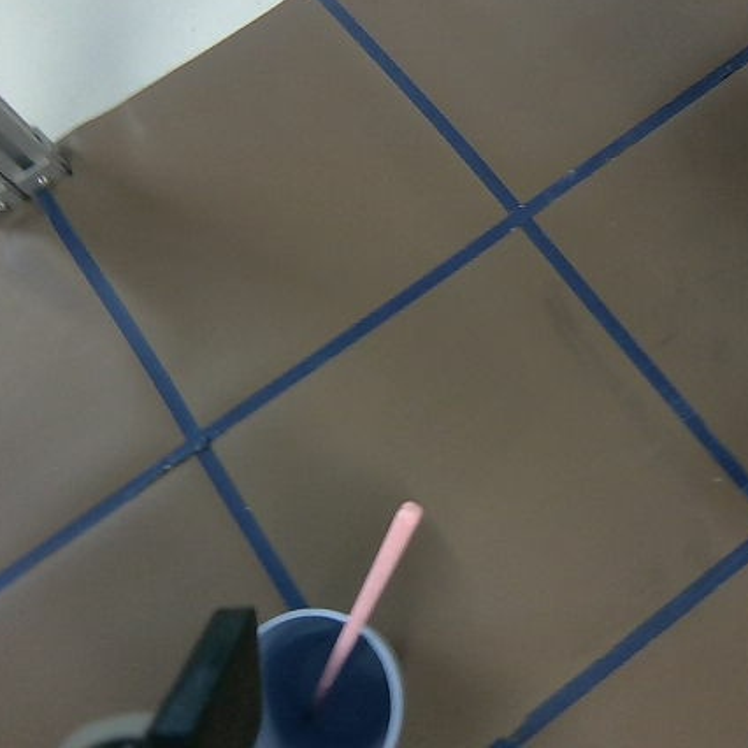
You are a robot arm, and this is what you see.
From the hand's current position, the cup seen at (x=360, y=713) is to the left.
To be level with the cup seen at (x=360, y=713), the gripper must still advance 253 millimeters.
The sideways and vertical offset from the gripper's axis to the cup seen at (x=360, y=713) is 55 millimeters to the left and 176 millimeters down.
